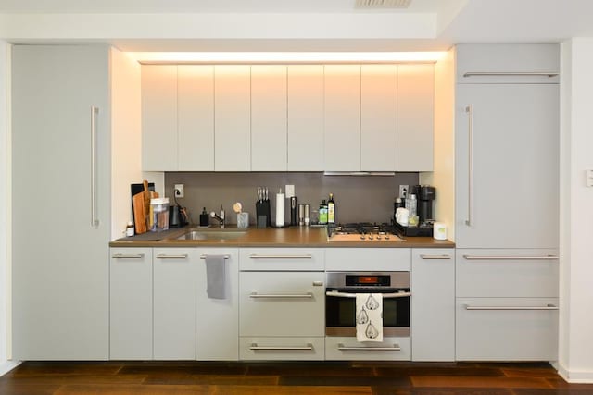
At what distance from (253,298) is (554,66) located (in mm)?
2491

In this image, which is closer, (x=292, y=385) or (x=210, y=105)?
(x=292, y=385)

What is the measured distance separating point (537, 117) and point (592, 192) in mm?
589

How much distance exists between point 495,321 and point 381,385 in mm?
877

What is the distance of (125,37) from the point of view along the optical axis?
9.20 ft

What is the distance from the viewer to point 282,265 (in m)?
2.93

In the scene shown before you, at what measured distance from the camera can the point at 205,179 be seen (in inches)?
148

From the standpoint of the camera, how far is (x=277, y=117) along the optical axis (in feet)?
11.1

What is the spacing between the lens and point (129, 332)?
2939 mm

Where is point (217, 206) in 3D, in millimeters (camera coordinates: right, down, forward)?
(-677, 79, 3760)

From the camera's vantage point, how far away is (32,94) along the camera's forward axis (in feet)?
9.46

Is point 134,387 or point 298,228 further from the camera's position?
point 298,228

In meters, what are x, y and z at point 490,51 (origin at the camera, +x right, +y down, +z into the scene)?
(1.28, -0.96, 2.89)

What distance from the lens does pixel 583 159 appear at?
9.16ft

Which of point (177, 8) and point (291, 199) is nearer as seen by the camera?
point (177, 8)

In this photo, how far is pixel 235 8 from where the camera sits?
272 centimetres

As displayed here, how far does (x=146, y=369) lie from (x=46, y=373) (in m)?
0.64

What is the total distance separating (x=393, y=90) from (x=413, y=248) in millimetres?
1241

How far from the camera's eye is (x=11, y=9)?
272 centimetres

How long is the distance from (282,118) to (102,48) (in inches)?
52.1

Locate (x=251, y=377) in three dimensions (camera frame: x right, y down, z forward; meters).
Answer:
(-0.29, 1.17, 2.84)
